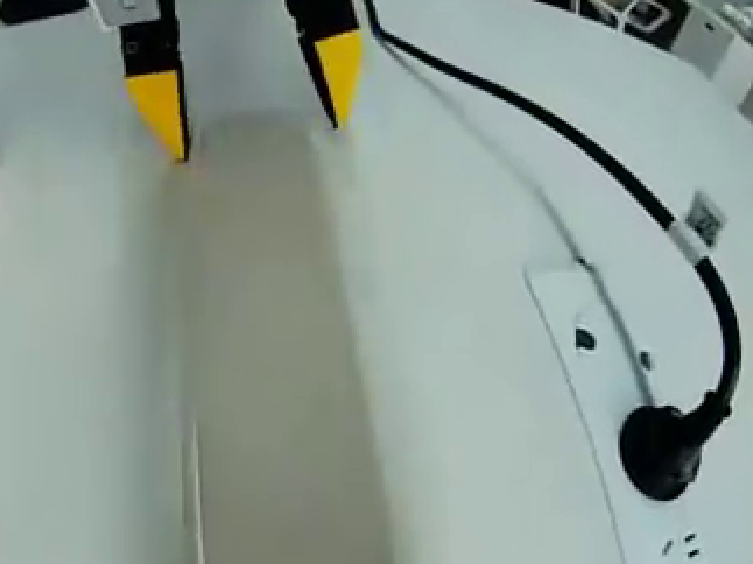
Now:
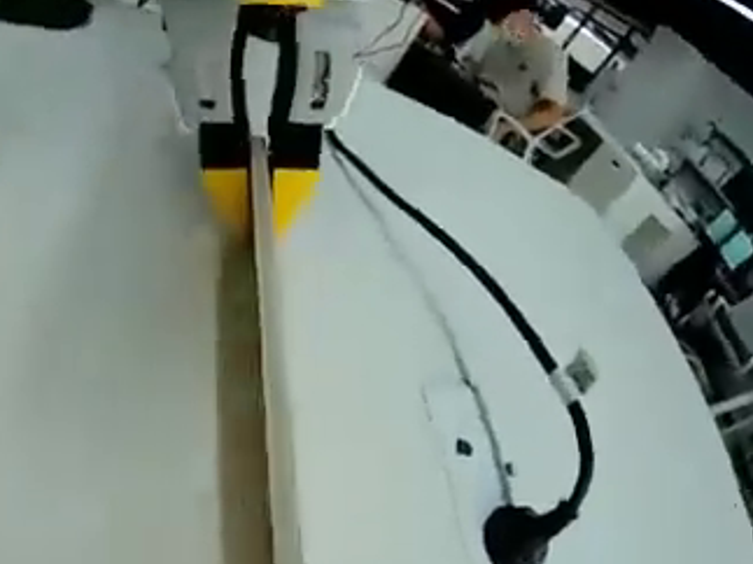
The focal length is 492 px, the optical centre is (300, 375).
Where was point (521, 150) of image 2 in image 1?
[610, 24]
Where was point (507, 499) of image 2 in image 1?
[646, 399]
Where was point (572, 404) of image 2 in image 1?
[700, 263]
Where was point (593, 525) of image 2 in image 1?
[748, 419]
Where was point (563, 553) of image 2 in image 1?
[716, 459]
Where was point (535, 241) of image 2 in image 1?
[636, 101]
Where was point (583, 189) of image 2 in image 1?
[686, 56]
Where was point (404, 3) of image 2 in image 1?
out of view
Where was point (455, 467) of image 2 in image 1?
[577, 365]
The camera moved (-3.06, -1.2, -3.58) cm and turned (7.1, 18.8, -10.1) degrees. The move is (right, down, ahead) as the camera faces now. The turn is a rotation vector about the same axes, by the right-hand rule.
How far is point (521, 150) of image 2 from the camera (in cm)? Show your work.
Same point in image 1: (610, 24)
Lens distortion: too large to triangulate
Depth ≈ 178.7 cm
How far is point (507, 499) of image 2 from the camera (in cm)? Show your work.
Same point in image 1: (646, 399)
Lens distortion: too large to triangulate
Depth ≈ 23.0 cm
